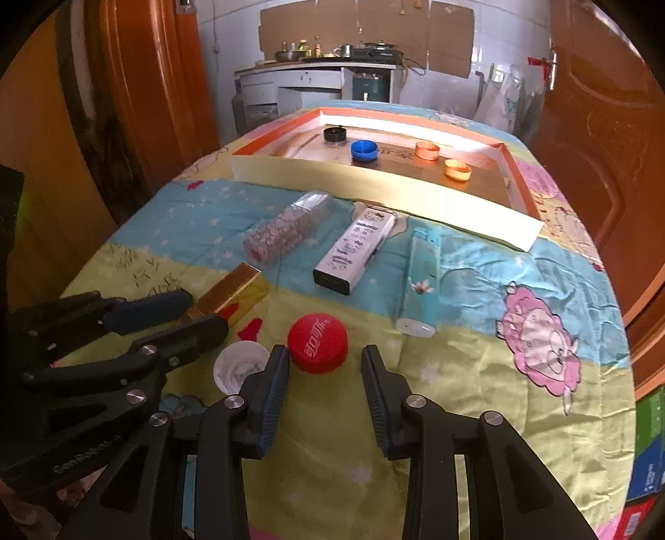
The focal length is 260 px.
Operator: Quick one: depth of the point at (248, 96)?
Robot: 1652mm
Operator: At what distance from the camera does the point at (255, 365) appear?
Robot: 116mm
Operator: State how much farther from the camera the point at (421, 287) is than the point at (409, 421).
Robot: 70mm
Operator: Please give distance of the point at (248, 96) from the point at (409, 421).
Robot: 2248mm
